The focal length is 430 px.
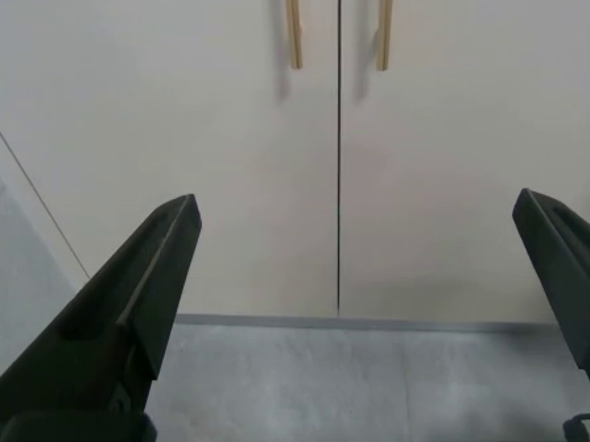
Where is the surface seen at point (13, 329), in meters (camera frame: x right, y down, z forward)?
(-0.359, 0.139, 0.577)

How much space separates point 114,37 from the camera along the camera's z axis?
40.5 centimetres

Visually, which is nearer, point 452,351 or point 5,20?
point 5,20

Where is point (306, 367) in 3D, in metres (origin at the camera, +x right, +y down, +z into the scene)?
(0.021, 0.240, 0.706)

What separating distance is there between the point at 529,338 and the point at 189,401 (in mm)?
579

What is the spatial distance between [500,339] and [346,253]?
371mm

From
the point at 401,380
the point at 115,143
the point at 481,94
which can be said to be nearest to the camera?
the point at 481,94

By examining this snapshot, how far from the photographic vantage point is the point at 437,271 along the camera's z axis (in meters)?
0.543

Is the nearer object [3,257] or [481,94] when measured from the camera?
[481,94]

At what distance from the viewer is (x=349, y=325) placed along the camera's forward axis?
0.739 m

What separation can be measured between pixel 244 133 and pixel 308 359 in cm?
41.9

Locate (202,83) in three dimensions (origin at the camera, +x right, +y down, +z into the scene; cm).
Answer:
(-8.8, -13.2, 42.3)

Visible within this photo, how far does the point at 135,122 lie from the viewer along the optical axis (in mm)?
465

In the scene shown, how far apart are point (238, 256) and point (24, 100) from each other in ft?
0.960

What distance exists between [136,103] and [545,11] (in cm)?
38.1

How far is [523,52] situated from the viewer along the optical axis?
1.150 feet

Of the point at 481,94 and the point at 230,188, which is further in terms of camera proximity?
the point at 230,188

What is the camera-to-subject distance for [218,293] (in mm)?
652

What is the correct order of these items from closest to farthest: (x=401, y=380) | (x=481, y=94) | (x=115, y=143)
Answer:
1. (x=481, y=94)
2. (x=115, y=143)
3. (x=401, y=380)

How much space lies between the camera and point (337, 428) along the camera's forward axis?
64.2cm

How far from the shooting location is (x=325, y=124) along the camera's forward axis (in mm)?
425

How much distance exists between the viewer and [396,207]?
0.480 m

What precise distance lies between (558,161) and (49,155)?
55.5 cm
